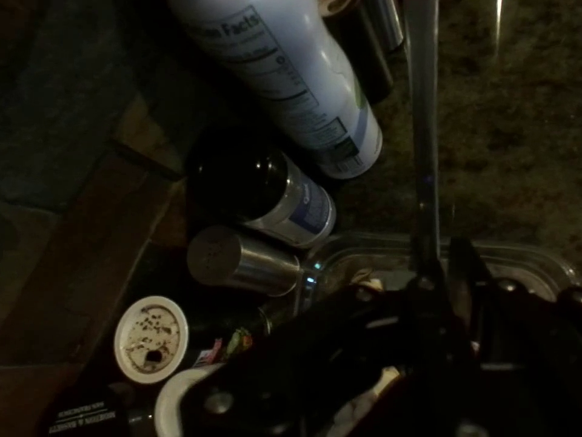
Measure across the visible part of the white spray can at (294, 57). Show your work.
Real size ≈ 4.6 cm
Endpoints: (254, 97), (326, 26)
Size in pixels = √((326 - 254)² + (97 - 26)²) = 101 px
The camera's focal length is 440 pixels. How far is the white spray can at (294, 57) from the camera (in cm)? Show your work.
Distance = focal length · real size / size in pixels = 440 · 4.6 / 101 = 20.0 cm
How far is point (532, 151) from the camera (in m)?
0.283
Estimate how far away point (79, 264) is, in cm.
19.3
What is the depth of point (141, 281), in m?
0.225
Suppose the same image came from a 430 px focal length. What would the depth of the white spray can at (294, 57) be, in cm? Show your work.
Distance = focal length · real size / size in pixels = 430 · 4.6 / 101 = 19.6 cm
